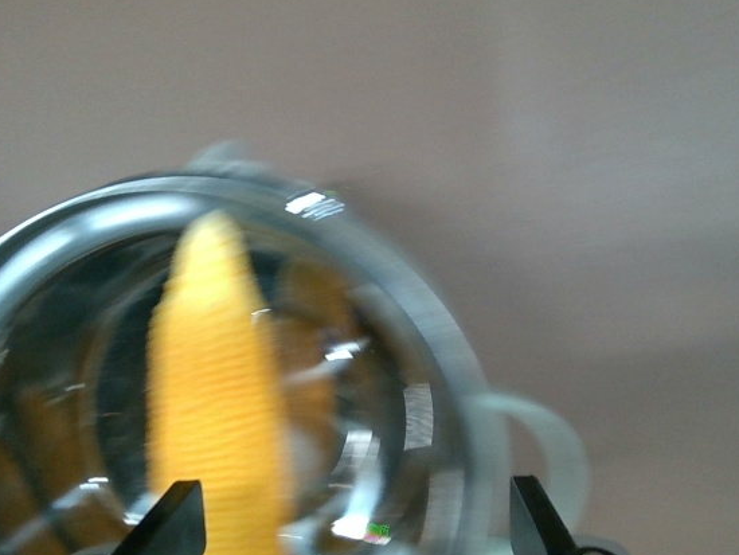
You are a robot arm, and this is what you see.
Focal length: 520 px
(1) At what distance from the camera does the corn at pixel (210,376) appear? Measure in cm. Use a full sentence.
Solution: The corn at pixel (210,376) is at a depth of 19.7 cm.
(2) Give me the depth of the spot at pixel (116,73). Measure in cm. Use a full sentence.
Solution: From where the picture was taken, the spot at pixel (116,73) is about 34.9 cm away.
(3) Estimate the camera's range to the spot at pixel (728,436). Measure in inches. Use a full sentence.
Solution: The camera is separated from the spot at pixel (728,436) by 12.1 in.
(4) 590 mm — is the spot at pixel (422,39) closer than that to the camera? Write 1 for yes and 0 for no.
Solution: 1
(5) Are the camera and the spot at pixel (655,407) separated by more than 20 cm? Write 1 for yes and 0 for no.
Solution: 1
